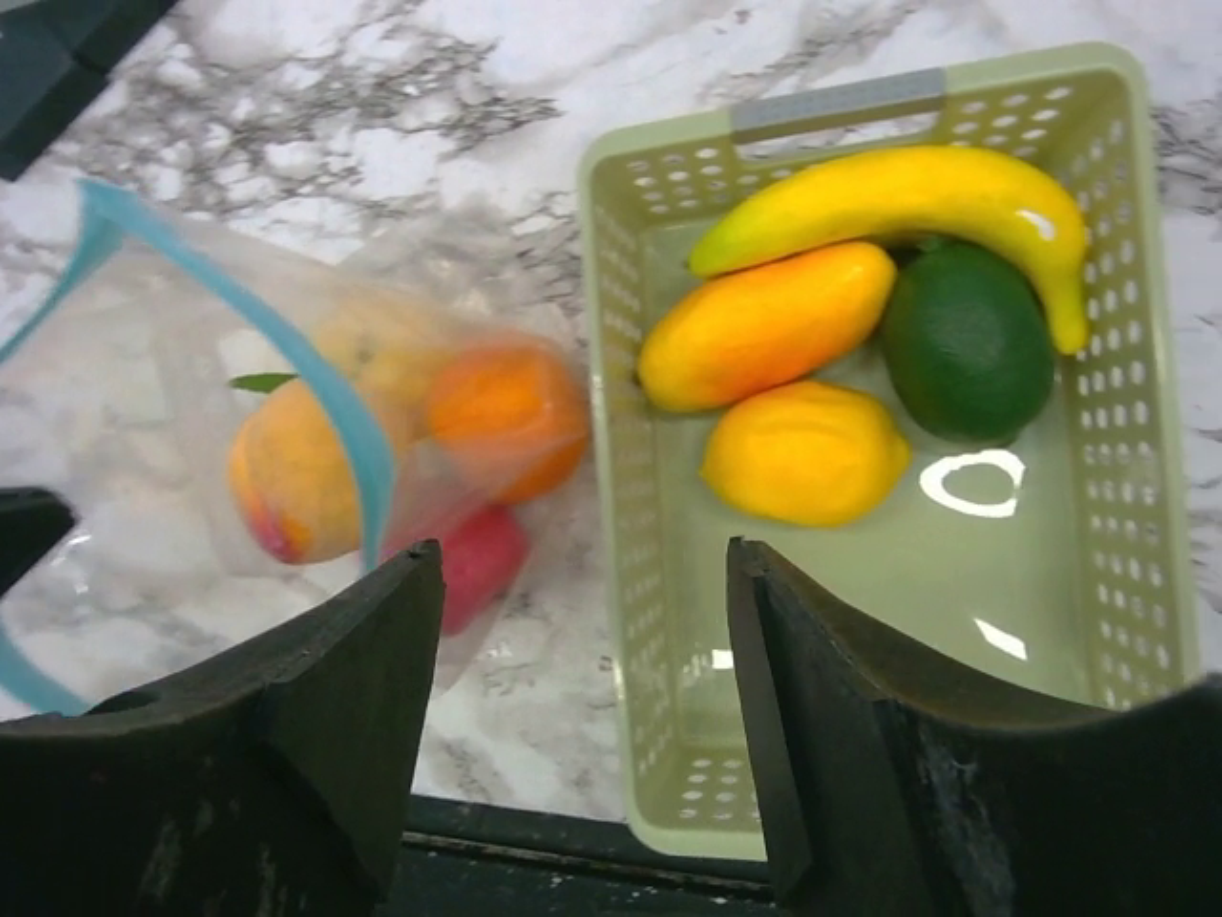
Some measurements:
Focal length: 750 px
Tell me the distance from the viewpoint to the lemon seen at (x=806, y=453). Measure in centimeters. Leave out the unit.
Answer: 30.6
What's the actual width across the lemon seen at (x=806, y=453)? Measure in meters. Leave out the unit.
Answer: 0.082
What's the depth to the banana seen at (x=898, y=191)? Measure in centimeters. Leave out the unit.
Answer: 29.0
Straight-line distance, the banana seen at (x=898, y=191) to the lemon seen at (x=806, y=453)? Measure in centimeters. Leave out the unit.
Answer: 10.8
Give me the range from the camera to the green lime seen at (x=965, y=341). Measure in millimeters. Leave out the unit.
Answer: 287
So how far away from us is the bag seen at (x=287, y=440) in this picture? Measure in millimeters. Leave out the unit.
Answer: 295
